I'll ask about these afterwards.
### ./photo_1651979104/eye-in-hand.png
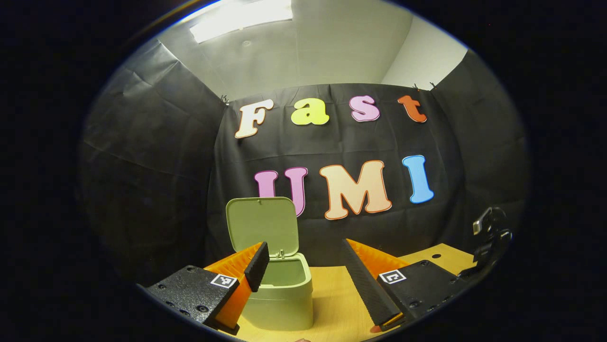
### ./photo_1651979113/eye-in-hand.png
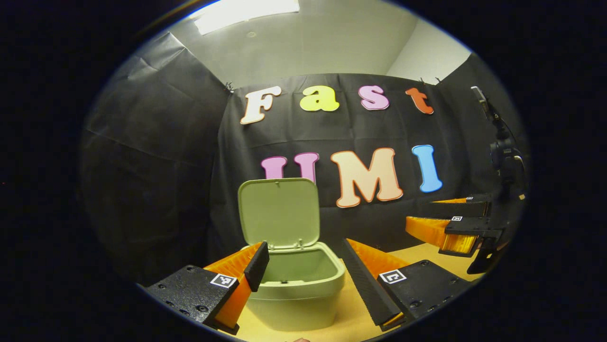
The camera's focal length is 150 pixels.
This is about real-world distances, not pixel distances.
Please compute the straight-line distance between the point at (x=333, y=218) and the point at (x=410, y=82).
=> Roughly 120.2 centimeters.
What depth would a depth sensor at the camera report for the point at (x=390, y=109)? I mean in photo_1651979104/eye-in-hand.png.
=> Roughly 76.4 centimeters.
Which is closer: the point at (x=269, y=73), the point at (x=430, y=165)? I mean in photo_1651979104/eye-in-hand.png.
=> The point at (x=430, y=165).
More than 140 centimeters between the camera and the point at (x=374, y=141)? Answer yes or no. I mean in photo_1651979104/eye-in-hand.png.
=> No.
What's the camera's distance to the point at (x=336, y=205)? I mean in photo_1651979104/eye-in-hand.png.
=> Roughly 71.3 centimeters.
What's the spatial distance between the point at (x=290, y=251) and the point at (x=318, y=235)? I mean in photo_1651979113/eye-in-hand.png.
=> Roughly 8.5 centimeters.
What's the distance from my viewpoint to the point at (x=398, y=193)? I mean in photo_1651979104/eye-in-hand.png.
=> Roughly 66.7 centimeters.
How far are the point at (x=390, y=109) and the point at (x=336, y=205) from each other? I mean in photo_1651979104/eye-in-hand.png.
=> Roughly 74.2 centimeters.
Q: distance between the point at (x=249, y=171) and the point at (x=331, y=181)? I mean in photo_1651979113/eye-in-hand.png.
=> Roughly 44.3 centimeters.
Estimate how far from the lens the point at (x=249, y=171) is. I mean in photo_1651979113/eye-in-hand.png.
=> Roughly 79.7 centimeters.
